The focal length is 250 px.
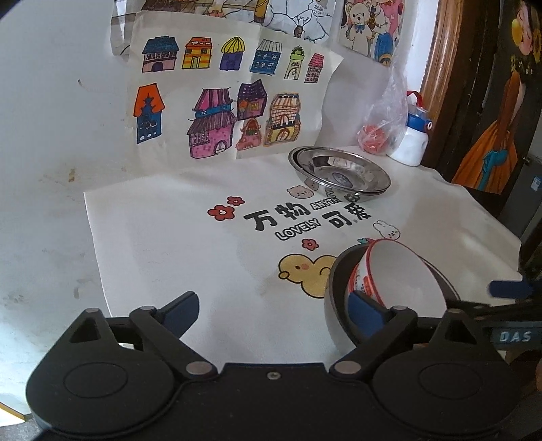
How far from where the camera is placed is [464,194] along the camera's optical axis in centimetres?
51.4

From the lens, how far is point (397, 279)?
0.583 ft

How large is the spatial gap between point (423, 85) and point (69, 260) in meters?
0.914

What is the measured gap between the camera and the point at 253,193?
33.7 cm

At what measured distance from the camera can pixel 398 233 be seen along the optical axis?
0.323 metres

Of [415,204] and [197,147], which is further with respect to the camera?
[415,204]

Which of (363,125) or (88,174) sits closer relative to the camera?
(88,174)

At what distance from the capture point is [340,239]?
0.291 m

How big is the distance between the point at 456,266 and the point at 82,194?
0.533 meters

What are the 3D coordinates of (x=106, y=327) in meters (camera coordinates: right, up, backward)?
(-0.059, -0.033, -0.072)

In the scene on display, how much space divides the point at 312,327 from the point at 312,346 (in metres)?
0.018

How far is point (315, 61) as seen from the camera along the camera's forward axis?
0.386m

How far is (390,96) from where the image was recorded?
0.482m

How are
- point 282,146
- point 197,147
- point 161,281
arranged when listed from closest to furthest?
point 161,281 < point 197,147 < point 282,146

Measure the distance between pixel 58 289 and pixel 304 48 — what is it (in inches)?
23.52

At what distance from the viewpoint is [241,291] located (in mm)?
211

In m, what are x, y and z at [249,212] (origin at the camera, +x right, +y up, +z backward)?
(-0.028, 0.026, -0.301)
